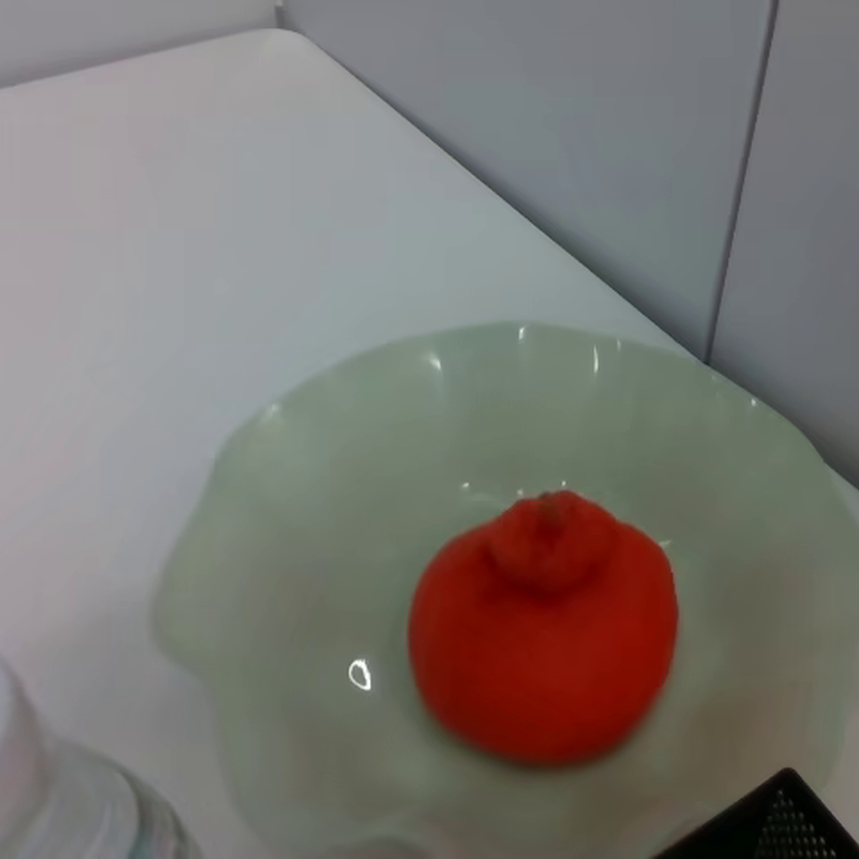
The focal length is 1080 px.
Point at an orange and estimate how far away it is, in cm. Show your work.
Position in the image: (544, 627)
Endpoints: (475, 746), (610, 514)
Size in the image = sqrt((610 - 475)^2 + (746 - 514)^2) = 268 px
True size: about 7.9 cm
Distance = focal length * true size / size in the image = 1080 * 7.9 / 268 = 31.8 cm
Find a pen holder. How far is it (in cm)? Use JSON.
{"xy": [773, 827], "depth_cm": 22.8}
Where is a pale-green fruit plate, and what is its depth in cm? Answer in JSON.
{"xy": [308, 484], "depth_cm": 37.4}
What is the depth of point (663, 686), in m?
0.36
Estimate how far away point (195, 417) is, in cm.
44.8
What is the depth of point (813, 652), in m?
0.36
